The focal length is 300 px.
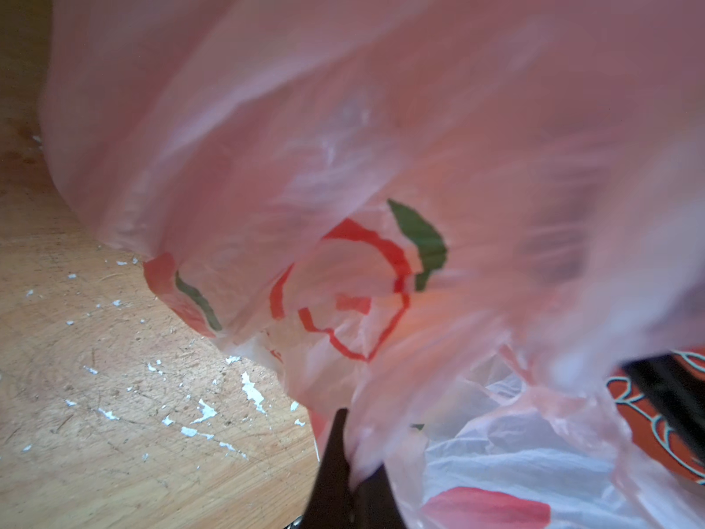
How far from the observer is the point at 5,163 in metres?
0.131

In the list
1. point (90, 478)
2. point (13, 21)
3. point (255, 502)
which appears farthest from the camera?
point (255, 502)

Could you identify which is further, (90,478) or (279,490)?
(279,490)

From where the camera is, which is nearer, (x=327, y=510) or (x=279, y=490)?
(x=327, y=510)

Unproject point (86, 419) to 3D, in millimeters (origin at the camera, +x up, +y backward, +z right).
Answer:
(-79, -163, -145)

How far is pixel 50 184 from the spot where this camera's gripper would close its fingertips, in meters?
0.173

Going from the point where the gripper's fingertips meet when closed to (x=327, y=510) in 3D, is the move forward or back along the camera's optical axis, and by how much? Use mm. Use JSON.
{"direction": "back", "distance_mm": 36}

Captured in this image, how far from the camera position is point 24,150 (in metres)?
0.134

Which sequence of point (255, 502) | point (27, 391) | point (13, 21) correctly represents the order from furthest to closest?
point (255, 502) > point (27, 391) > point (13, 21)

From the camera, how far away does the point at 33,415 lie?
0.149 metres

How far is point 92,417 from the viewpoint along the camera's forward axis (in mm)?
164

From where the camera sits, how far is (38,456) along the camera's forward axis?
6.01 inches

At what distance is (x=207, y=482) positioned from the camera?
0.690 feet

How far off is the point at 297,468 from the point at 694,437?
0.832 feet

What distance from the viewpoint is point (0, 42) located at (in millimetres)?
125

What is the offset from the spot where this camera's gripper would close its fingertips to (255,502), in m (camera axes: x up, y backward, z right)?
(-0.125, -0.140, -0.074)

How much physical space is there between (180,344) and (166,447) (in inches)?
2.43

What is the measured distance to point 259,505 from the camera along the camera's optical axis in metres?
0.239

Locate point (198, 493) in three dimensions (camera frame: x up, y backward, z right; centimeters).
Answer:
(-14.6, -20.7, -10.6)

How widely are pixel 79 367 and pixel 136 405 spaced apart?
0.037m

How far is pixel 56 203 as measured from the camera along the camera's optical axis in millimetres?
143

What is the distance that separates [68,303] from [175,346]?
5.7cm

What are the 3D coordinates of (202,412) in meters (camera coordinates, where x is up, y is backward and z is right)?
(-0.092, -0.201, -0.101)

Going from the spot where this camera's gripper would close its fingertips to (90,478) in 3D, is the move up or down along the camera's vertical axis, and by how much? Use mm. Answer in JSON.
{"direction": "down", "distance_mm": 63}

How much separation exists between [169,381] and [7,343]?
0.075 metres

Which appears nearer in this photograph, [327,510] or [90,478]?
[327,510]

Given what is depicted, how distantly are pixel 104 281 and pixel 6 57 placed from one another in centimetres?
10.1
